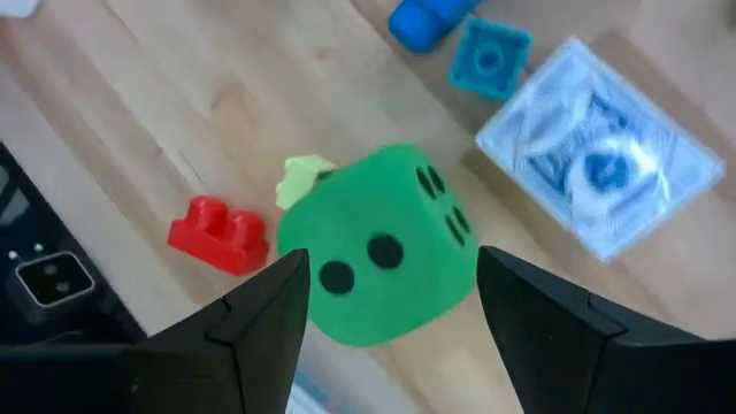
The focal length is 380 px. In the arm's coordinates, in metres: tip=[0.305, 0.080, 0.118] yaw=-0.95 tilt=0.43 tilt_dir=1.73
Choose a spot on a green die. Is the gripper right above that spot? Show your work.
Green die: at (380, 225)
Spot straight below the gripper: (439, 229)
Offset right in the picture ≈ -0.023 m
Offset up in the picture ≈ 0.000 m
Picture right, in the arm's axes = (cos(yaw), sin(yaw)) = (cos(-0.95), sin(-0.95)) = (0.582, -0.813)
Picture up, in the arm's axes = (-sin(yaw), cos(yaw)) = (0.813, 0.582)
Move = offset right * picture right + offset up * picture up = -0.023 * (0.582, -0.813) + 0.000 * (0.813, 0.582) = (-0.013, 0.019) m
Goal = tip + move = (0.305, 0.080) + (-0.013, 0.019) = (0.292, 0.099) m
Distance to move = sqrt((-0.013)^2 + 0.019^2) = 0.023 m
Lined up (within 0.02 m)? 0.023 >= 0.02, so no
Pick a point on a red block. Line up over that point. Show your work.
Red block: at (219, 235)
Spot straight below the gripper: (439, 229)
Offset right in the picture ≈ -0.158 m
Offset up in the picture ≈ -0.028 m
Picture right, in the arm's axes = (cos(yaw), sin(yaw)) = (cos(-0.95), sin(-0.95)) = (0.582, -0.813)
Picture up, in the arm's axes = (-sin(yaw), cos(yaw)) = (0.813, 0.582)
Move = offset right * picture right + offset up * picture up = -0.158 * (0.582, -0.813) + (-0.028) * (0.813, 0.582) = (-0.115, 0.112) m
Goal = tip + move = (0.305, 0.080) + (-0.115, 0.112) = (0.190, 0.192) m
Distance to move = sqrt((-0.115)^2 + 0.112^2) = 0.161 m
Lined up already (within 0.02 m)? 0.161 >= 0.02, so no
